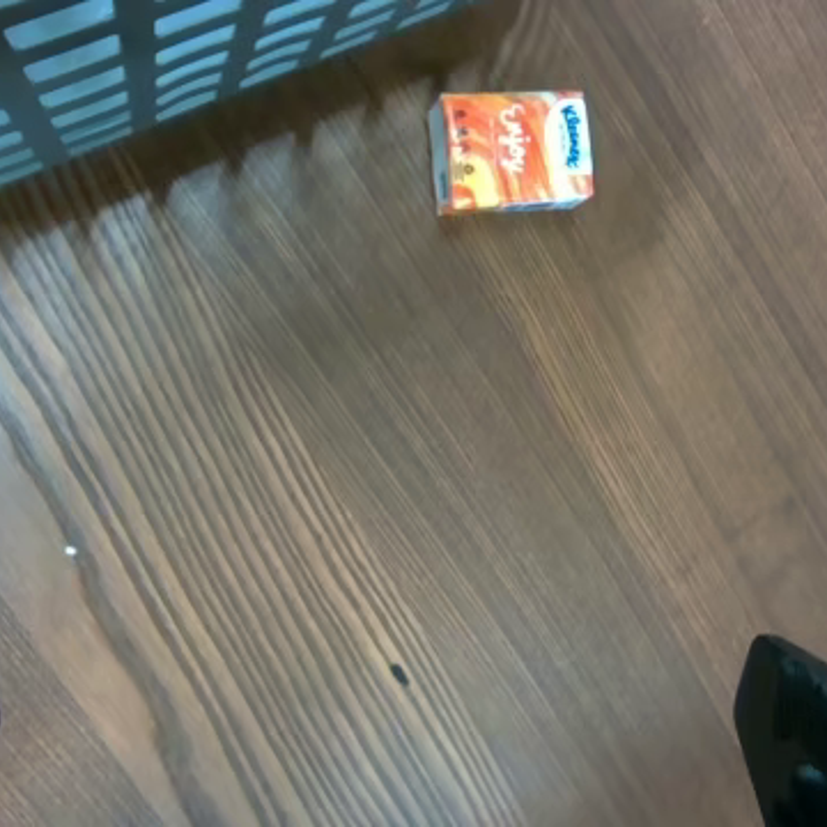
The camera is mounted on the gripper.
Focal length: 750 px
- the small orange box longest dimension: 3.0 in
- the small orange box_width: 2.1 in
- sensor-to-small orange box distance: 13.6 in
